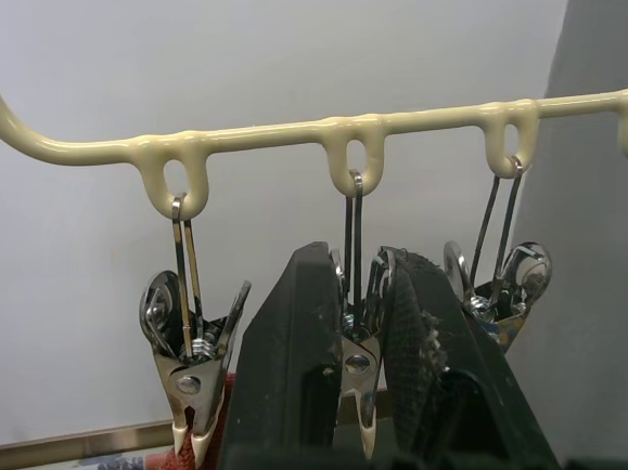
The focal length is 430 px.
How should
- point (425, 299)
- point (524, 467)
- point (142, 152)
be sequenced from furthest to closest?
1. point (142, 152)
2. point (425, 299)
3. point (524, 467)

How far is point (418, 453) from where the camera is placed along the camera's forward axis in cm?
6.7

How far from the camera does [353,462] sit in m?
0.049

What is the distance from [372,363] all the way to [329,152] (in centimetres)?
5.7

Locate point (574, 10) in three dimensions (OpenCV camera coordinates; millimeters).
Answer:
(462, -400, 735)

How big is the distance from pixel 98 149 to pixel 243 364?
0.079 m

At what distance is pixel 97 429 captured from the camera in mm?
918

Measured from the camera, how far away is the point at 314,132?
0.114 meters

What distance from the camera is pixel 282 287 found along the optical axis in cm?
7.8

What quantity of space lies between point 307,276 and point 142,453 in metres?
1.053

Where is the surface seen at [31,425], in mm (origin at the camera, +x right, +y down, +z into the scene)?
(-583, 393, 875)

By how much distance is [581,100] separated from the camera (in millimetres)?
140

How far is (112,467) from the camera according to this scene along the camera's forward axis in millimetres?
906

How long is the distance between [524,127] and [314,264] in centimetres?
9.6

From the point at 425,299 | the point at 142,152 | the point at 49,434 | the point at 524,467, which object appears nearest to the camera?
the point at 524,467

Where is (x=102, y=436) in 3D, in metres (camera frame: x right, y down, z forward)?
(-0.458, 0.438, 0.915)

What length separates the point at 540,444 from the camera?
0.198 feet

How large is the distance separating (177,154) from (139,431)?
995mm

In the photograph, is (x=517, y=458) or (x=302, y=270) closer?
(x=517, y=458)

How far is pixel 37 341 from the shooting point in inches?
31.65

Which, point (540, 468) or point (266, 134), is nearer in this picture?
point (540, 468)

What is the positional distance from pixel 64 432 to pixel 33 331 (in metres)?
0.261

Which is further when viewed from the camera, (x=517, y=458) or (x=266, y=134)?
(x=266, y=134)
